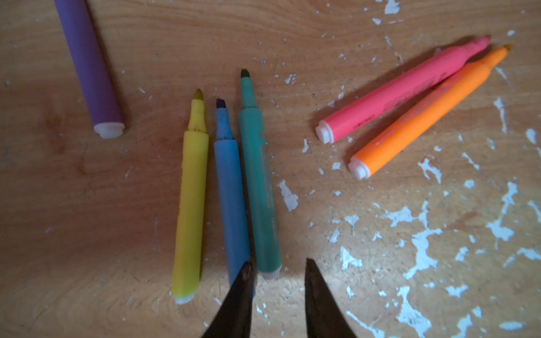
In which direction, left or right, would the orange pen at (442, 100) travel across the frame if it were taken away from the middle? Answer in JSON.
=> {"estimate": "right"}
Someone directly in front of the camera, looking back at it, wants to face the purple pen at (96, 86). Should they turn right or left? Answer in JSON.
=> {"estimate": "right"}
Which way would a fan aimed from the green pen at (252, 129) at the purple pen at (96, 86) push the air, right or left as seen by the camera? Answer in JSON.
=> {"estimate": "left"}
If you average the pixel positions of the yellow pen at (186, 263) and the orange pen at (442, 100), is the result to the left or right of the orange pen at (442, 100)? Answer in JSON.
=> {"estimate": "left"}
Is the pixel column number of the yellow pen at (186, 263) lower than that of the image's centre column? Answer in JSON.
=> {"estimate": "yes"}
With y measured upward from the image's bottom edge, is the y of the yellow pen at (186, 263) greater than the y of the blue pen at (226, 147)? Answer in JSON.
=> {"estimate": "no"}
